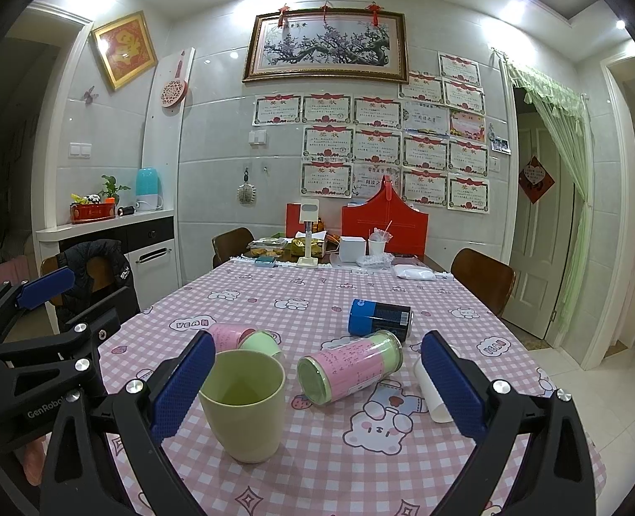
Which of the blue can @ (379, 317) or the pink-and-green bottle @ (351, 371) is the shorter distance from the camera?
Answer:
The pink-and-green bottle.
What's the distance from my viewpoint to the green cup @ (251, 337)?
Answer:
13.3 in.
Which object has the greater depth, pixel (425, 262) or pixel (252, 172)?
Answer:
Pixel (252, 172).
